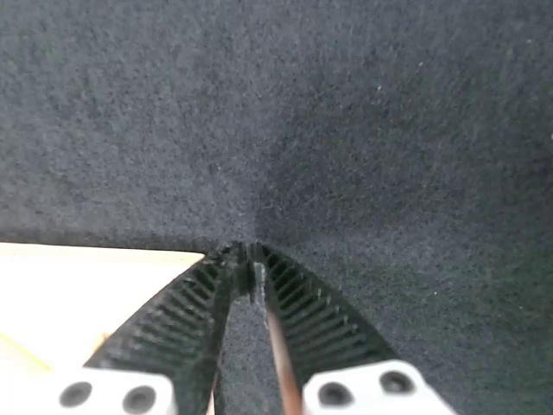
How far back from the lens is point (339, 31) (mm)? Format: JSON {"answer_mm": 106}
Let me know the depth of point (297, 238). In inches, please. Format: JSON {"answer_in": 5.2}
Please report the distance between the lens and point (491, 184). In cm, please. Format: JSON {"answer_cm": 11.9}
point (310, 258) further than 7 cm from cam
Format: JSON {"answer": true}
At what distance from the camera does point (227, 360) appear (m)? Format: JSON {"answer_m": 0.153}
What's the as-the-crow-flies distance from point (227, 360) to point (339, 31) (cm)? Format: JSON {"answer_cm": 12.2}
